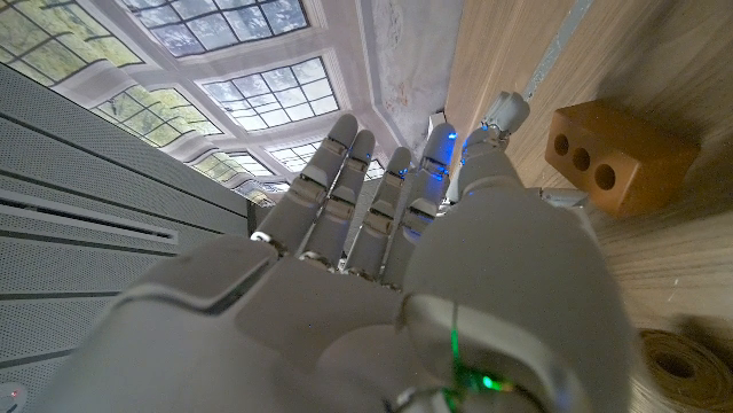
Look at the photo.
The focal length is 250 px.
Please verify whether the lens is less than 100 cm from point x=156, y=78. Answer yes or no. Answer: Yes
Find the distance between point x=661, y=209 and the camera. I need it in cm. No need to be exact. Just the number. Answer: 21
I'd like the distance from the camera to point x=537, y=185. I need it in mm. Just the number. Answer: 388
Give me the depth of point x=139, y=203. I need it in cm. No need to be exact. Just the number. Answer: 138
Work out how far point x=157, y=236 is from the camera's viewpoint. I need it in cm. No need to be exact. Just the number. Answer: 147
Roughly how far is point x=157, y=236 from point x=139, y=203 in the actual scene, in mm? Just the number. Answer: 198
